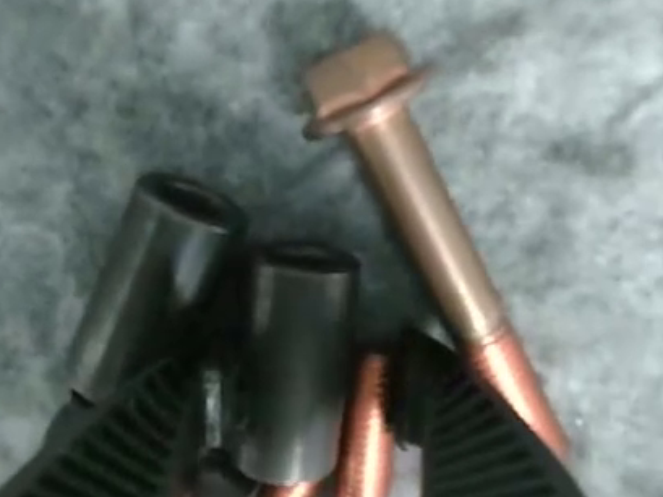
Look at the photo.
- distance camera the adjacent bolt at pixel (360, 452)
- 12.0 cm
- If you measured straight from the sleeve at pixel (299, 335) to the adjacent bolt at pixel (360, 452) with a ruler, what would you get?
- 2.7 cm
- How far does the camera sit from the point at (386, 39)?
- 10.2 cm
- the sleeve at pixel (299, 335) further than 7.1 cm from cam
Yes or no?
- yes
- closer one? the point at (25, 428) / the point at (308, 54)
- the point at (308, 54)
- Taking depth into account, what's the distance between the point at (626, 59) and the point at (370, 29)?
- 3.7 cm
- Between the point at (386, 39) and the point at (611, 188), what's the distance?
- 4.1 cm
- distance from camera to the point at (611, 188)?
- 11.2 cm
